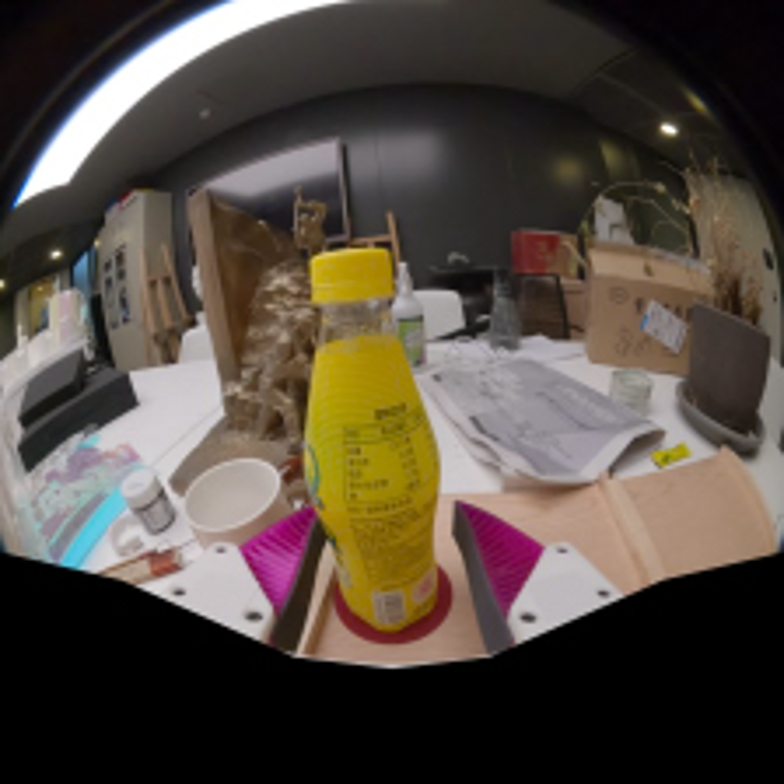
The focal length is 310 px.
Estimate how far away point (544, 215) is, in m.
1.879
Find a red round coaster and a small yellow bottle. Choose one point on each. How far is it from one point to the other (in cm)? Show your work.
Red round coaster: pixel (435, 617), depth ≈ 17.3 cm
Small yellow bottle: pixel (372, 453), depth ≈ 11.3 cm
Offset in the image plane ≈ 14.4 cm
Depth offset = 17.3 − 11.3 = 6.0 cm
Total distance = √(offset in the image plane² + depth offset²) = √(14.4² + 6.0²) = 15.6 cm
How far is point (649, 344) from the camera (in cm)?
51.8
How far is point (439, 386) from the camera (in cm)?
54.3
